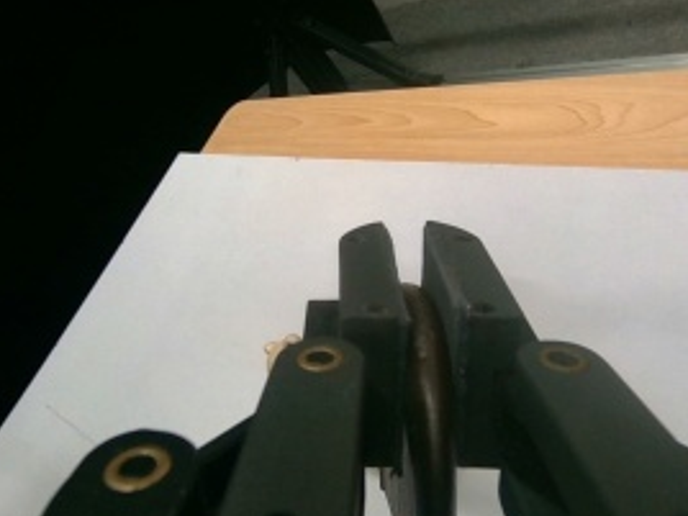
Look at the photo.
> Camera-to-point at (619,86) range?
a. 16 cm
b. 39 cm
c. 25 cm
b. 39 cm
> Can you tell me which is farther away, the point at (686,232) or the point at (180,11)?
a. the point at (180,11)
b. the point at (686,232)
a. the point at (180,11)
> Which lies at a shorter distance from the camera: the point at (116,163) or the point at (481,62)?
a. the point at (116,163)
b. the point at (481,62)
a. the point at (116,163)
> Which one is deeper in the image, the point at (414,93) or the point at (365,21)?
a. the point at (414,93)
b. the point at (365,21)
b. the point at (365,21)
